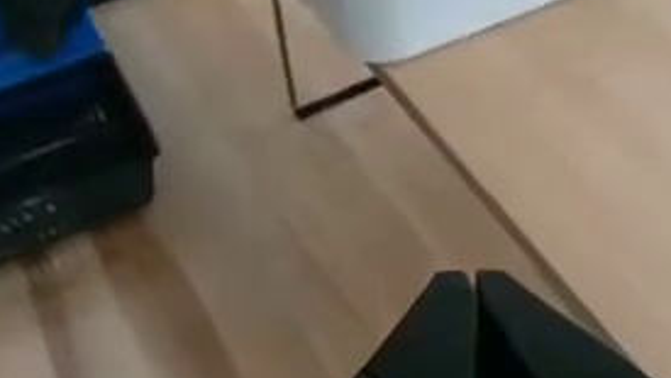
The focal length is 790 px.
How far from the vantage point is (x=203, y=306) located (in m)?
0.48

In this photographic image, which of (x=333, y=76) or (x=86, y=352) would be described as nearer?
(x=86, y=352)

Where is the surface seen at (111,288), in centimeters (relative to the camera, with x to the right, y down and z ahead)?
(-13.5, 6.1, 49.9)

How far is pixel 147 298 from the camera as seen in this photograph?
0.49 meters

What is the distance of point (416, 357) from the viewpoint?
3.04 inches

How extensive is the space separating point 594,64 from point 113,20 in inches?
17.43

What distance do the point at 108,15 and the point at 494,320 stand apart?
65.1cm

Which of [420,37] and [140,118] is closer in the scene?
[420,37]

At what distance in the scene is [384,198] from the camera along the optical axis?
20.72 inches

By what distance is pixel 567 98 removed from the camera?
0.36 m

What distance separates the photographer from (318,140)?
566 mm

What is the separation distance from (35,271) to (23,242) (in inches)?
0.77

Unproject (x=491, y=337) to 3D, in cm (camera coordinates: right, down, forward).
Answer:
(1.7, 1.6, 8.5)

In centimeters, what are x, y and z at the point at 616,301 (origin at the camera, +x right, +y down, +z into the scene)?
(10.5, 4.2, 28.9)

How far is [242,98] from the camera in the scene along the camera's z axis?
602mm

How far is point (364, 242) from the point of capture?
50.4 centimetres

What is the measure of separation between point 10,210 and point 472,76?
32.1 cm

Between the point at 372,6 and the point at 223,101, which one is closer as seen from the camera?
the point at 372,6

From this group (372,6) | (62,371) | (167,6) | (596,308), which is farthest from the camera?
(167,6)

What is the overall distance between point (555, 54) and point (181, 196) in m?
0.28

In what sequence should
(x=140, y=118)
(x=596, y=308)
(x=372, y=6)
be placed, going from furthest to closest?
1. (x=140, y=118)
2. (x=372, y=6)
3. (x=596, y=308)

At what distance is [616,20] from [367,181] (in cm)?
20.5

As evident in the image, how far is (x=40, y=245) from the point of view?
0.52 metres
